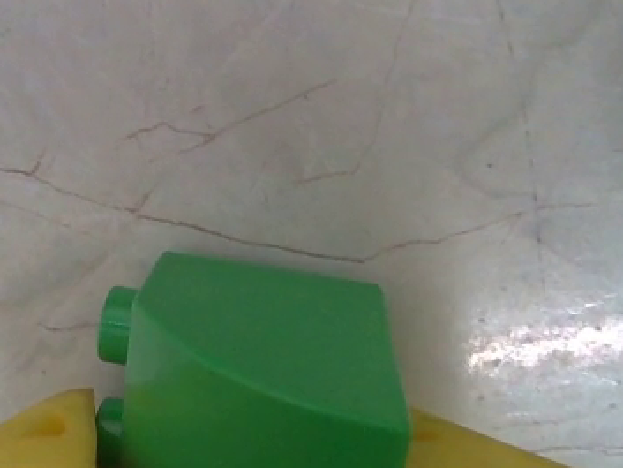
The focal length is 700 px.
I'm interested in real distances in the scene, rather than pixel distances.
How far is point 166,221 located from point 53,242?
1.6cm

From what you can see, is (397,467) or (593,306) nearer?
(397,467)

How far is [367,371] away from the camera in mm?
75

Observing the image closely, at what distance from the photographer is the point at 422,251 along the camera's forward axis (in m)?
0.094

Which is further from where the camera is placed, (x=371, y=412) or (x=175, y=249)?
(x=175, y=249)

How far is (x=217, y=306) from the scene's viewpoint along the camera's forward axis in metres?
0.081

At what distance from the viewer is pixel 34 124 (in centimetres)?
8.6

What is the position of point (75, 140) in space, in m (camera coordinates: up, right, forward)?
(0.012, -0.031, 0.087)

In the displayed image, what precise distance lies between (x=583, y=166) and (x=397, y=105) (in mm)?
25

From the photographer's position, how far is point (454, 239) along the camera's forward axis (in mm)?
94

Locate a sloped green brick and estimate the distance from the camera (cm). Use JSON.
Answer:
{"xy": [263, 412], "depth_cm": 6.9}

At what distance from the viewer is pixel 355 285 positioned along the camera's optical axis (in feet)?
0.303

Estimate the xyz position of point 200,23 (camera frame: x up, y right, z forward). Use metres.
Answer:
(0.026, -0.014, 0.084)

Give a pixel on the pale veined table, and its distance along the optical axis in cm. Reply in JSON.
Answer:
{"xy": [202, 15], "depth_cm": 8.4}

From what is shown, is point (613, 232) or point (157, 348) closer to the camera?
point (157, 348)

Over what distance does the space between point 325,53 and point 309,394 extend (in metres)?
0.041

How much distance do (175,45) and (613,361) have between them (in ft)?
0.235

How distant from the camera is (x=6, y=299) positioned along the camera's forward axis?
3.67 inches

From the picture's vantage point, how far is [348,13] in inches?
3.33
